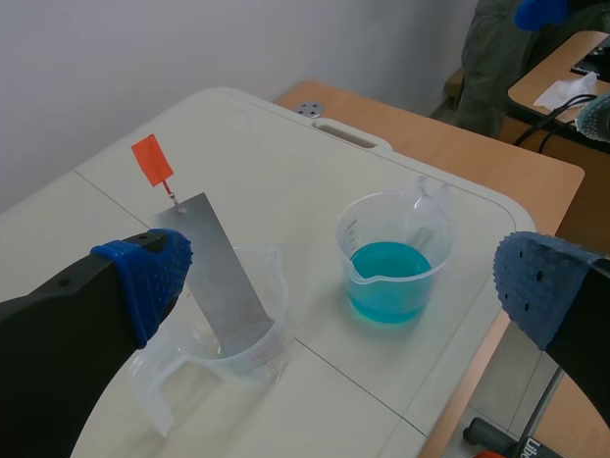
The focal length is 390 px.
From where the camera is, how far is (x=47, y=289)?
7.3 cm

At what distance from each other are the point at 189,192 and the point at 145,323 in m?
0.414

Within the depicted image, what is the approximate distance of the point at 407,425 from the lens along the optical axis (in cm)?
28.6

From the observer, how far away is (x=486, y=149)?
802 millimetres

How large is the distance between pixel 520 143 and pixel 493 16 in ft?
1.709

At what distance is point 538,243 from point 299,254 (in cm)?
32.7

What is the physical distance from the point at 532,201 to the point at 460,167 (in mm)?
148

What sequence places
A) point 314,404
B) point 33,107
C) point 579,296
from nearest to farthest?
point 579,296 → point 314,404 → point 33,107

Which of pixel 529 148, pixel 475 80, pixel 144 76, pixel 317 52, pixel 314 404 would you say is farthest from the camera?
pixel 475 80

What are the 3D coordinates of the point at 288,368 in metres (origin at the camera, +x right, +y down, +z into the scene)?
(-0.014, 0.119, 0.327)

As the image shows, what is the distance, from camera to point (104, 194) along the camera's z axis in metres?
0.504

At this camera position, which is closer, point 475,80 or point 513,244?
point 513,244

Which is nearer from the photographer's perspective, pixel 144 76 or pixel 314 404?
pixel 314 404

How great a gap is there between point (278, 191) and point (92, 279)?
1.314ft

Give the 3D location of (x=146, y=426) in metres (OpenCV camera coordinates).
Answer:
(-0.129, 0.161, 0.309)

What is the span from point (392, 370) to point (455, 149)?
624mm

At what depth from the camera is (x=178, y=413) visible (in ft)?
1.027

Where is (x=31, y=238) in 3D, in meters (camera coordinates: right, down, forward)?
(-0.333, 0.012, 0.467)

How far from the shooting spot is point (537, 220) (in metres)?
0.670

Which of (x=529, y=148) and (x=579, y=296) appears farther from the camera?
(x=529, y=148)

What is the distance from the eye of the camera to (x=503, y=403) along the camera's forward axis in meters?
0.872

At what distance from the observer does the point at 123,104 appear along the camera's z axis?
2.292ft

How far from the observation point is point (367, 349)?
32.9 centimetres
